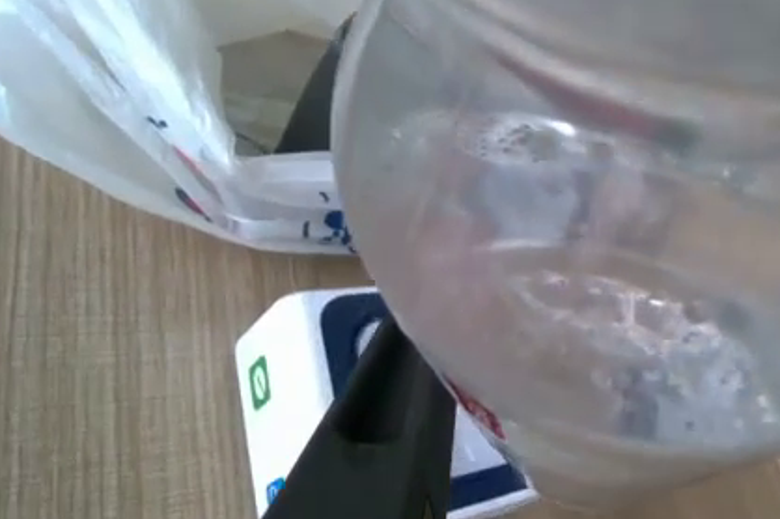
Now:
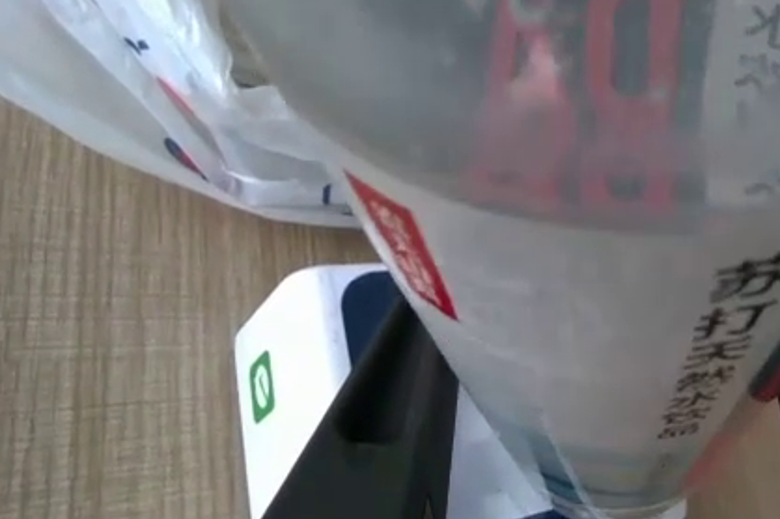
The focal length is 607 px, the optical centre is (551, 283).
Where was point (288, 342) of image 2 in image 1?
[280, 349]
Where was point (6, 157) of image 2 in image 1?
[51, 207]
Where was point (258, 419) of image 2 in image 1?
[257, 407]
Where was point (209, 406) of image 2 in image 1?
[217, 398]
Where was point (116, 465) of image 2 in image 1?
[149, 444]
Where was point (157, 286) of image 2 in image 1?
[172, 306]
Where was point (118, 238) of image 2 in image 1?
[140, 268]
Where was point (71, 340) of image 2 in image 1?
[110, 350]
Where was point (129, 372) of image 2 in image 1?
[155, 373]
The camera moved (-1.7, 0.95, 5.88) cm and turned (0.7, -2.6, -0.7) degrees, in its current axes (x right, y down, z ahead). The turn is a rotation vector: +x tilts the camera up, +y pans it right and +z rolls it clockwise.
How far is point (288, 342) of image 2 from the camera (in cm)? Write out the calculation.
Same point in image 1: (280, 349)
Lens distortion: small
Corrected for the turn = (280, 349) rotated by (-0.7, 2.6, 0.7) degrees = (311, 352)
Disparity in x = 311 − 288 = 23 px
Pixels from centre = 311 − 551 = -240 px
Depth = (focal length × move right − pixels from centre × move ahead) / disparity = (607 × (-1.7) − (-240) × 5.88) / 23 = (-1031.9 − (-1411.2)) / 23 = 379.3 / 23 = 16.5 cm
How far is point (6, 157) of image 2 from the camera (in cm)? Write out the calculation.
Same point in image 1: (51, 207)
Lens distortion: too large to triangulate
Depth by eye ≈ 18.2 cm
